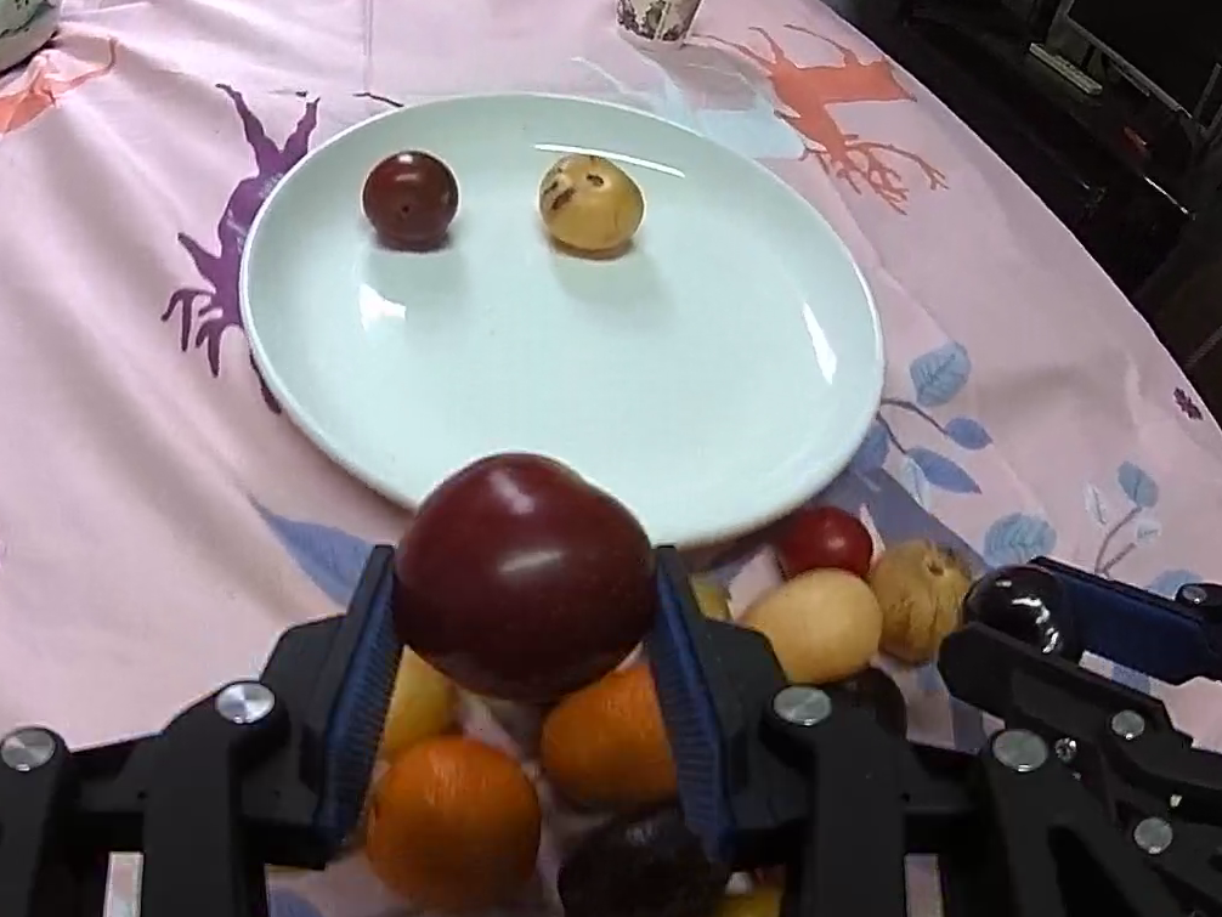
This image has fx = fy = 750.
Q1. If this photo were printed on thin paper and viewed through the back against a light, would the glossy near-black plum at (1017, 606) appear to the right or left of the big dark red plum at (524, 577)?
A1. left

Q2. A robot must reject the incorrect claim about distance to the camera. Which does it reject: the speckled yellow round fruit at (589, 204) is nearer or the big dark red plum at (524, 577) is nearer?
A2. the speckled yellow round fruit is nearer

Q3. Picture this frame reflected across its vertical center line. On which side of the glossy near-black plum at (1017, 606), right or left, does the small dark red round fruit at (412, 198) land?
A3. right

